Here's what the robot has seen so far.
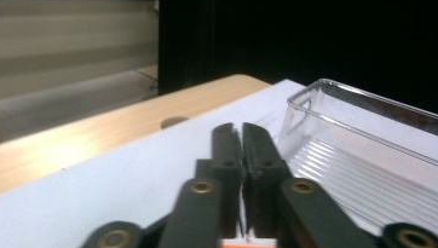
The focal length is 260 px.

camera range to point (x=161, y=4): 1.10 metres
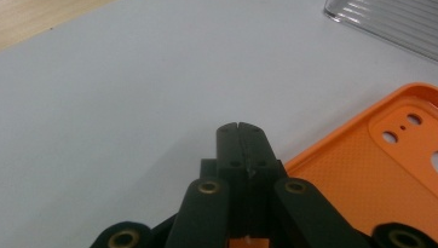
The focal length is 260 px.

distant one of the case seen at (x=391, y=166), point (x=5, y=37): Point (x=5, y=37)
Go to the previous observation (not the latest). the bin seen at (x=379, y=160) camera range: 0.19 metres
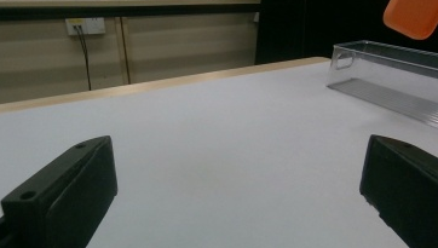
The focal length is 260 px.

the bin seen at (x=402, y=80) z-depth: 0.37 metres
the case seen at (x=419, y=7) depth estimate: 0.33 metres
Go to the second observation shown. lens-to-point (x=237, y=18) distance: 0.18 metres
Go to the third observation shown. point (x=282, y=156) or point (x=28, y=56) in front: Point (x=282, y=156)
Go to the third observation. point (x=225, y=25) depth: 1.71 metres
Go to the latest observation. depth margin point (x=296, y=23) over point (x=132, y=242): 1.27 metres
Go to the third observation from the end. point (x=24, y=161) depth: 0.24 metres
